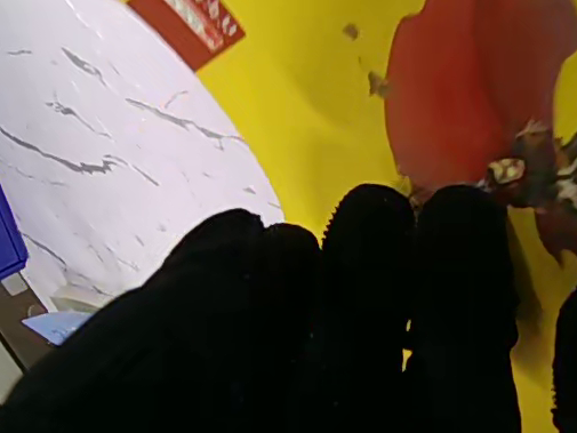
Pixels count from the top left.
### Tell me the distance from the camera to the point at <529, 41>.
About 102 mm

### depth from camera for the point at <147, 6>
About 185 mm

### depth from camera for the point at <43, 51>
About 256 mm

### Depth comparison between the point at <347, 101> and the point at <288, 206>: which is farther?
The point at <288, 206>

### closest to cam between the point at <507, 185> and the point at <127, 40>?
The point at <507, 185>

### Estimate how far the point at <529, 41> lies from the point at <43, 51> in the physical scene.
About 207 mm

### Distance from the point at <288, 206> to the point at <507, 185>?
About 73 mm

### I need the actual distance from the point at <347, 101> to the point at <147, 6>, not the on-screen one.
About 76 mm

